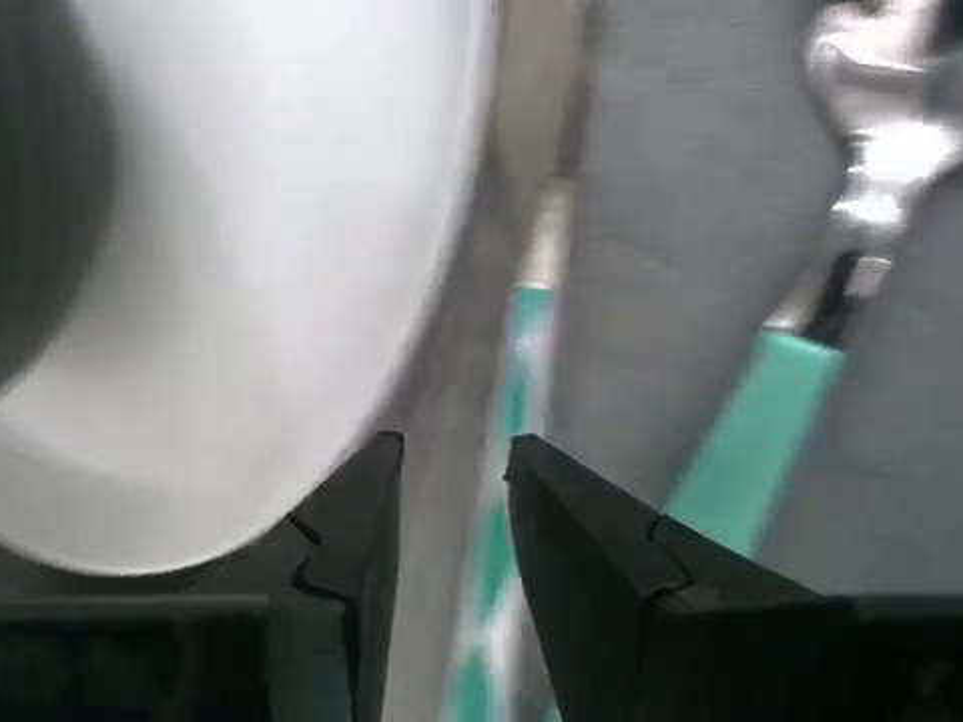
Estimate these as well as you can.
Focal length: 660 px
Q1. Facing the same way as the lens, would the plain handle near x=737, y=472 be off to your right or left? Return JSON.
A1. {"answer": "right"}

Q2. Should an alarm that triggers when the plain handle is right of the gripper in the camera view stay silent? Return JSON.
A2. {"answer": "no"}

